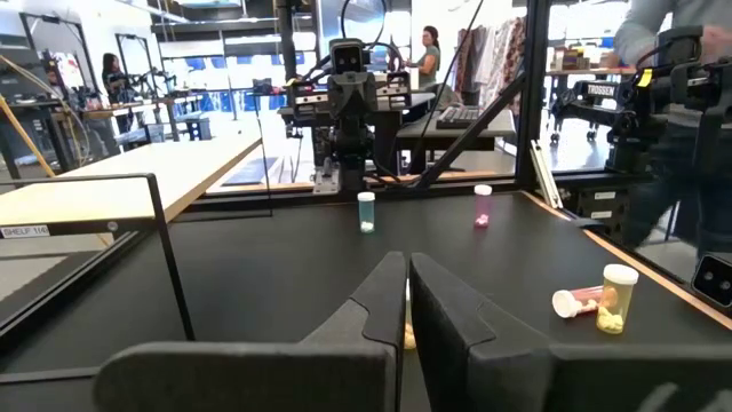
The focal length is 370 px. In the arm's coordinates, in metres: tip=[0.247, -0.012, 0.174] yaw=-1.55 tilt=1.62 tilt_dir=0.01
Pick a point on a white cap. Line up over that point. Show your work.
White cap: at (619, 274)
Spot straight below the gripper: below the image
Gap right in the image ≈ 0.213 m
Gap up in the image ≈ 0.207 m
Image right, in the arm's axes = (cos(yaw), sin(yaw)) = (cos(-1.55), sin(-1.55)) = (0.021, -1.000)
Image up, in the arm's axes = (-sin(yaw), cos(yaw)) = (1.000, 0.021)
Move = gap right · image right + gap up · image up = 0.213 · (0.021, -1.000) + 0.207 · (1.000, 0.021) = (0.211, -0.209) m
Target = tip + move = (0.247, -0.012) + (0.211, -0.209) = (0.458, -0.221) m
Distance to move = √(0.211² + (-0.209)²) = 0.297 m
Lined up already (within 0.02 m)? 0.297 ≥ 0.02, so no
